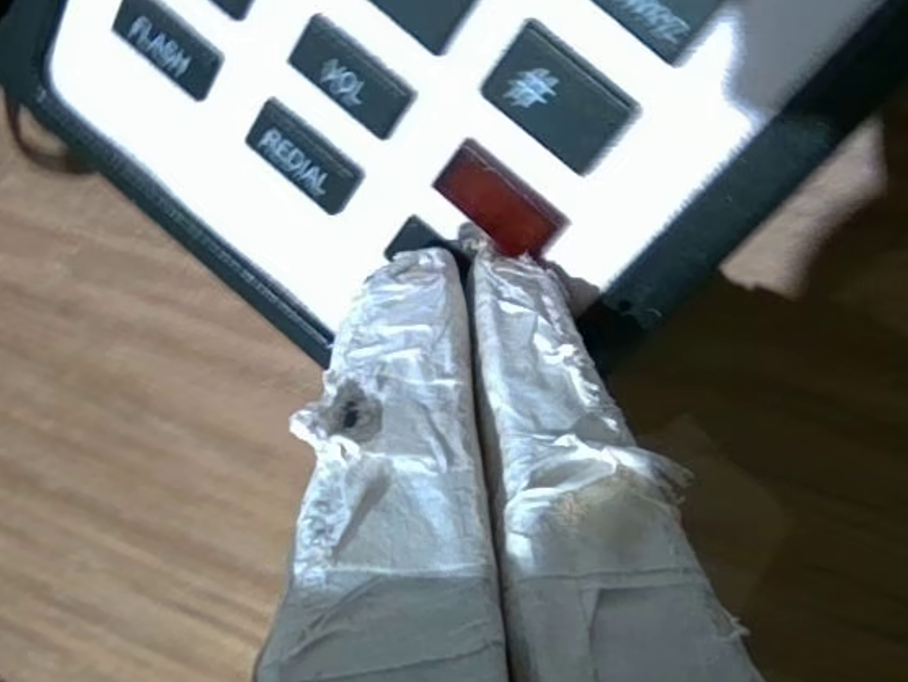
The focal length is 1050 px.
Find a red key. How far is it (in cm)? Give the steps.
Position in the image: (498, 201)
Edge pixels: (447, 164), (548, 247)
Size in pixels = √((548 - 447)² + (247 - 164)²) = 131 px
Actual size ≈ 1.5 cm
Distance from the camera = focal length · actual size / size in pixels = 1050 · 1.5 / 131 = 12.0 cm
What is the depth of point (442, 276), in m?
0.118
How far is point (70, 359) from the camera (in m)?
0.200
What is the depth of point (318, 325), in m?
0.137
